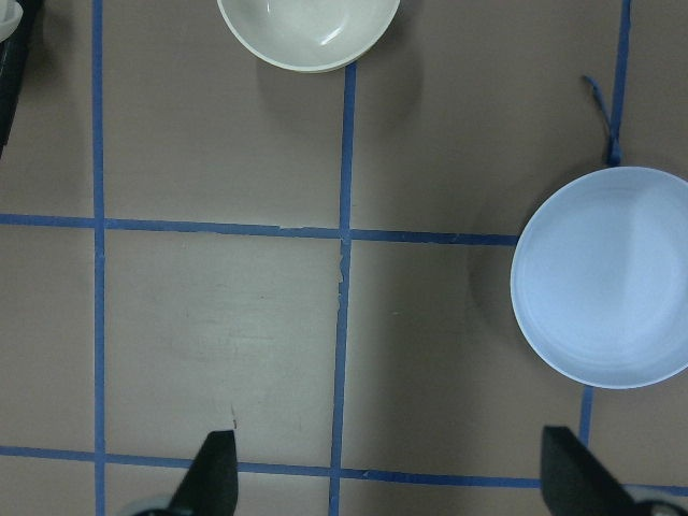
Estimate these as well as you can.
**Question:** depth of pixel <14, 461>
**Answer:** 20.2 inches

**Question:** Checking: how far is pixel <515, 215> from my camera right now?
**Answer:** 18.4 inches

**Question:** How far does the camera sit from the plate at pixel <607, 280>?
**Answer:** 18.4 inches

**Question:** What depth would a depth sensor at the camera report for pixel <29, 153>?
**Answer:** 18.9 inches

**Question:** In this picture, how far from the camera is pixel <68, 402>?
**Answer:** 19.8 inches

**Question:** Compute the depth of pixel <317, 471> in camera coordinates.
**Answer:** 19.7 inches

